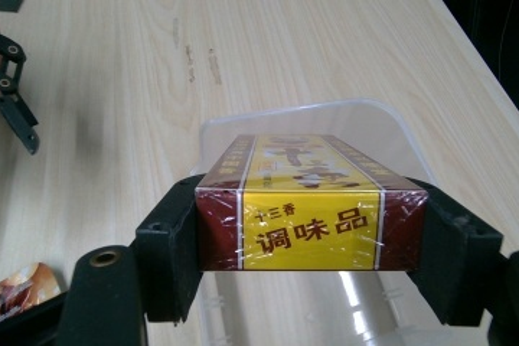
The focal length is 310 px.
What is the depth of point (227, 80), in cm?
31.5
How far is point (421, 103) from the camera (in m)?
0.330
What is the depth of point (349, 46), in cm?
35.7
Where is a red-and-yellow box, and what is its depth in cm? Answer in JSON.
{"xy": [306, 208], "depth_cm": 7.6}
